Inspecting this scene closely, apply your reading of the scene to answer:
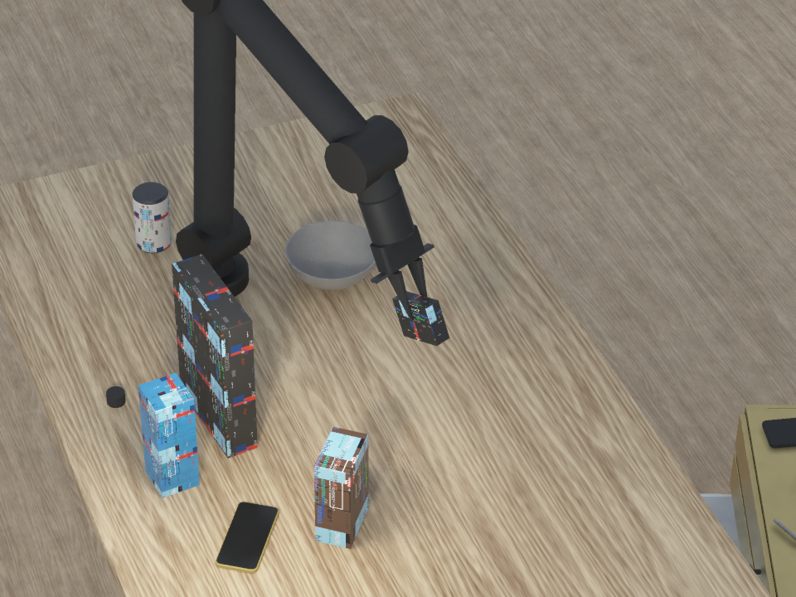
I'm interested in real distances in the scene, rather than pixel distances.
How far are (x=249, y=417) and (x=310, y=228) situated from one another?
21.22 inches

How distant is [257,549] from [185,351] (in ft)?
1.290

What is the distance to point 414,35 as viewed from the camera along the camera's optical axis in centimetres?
647.5

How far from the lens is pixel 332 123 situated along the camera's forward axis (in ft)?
11.995

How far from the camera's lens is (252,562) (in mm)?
3638

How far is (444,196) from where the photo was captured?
172.40 inches

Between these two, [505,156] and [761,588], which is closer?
[761,588]

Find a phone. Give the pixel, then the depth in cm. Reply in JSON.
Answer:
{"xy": [247, 537], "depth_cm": 368.0}

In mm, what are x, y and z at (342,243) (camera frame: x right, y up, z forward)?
(-104, 102, 4231)

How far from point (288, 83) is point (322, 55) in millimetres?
2741

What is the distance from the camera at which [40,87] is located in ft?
20.548

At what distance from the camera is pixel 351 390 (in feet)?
12.995

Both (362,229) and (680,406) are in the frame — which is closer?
(362,229)

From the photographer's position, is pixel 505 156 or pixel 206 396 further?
pixel 505 156

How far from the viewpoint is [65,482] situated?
5105mm

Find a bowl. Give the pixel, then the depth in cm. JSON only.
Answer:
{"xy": [330, 254], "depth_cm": 423.0}

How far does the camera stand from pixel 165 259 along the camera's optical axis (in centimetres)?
422.6

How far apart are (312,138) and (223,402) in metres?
0.915

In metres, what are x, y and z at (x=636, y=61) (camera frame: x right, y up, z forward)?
(0.666, 0.661, 6.385)
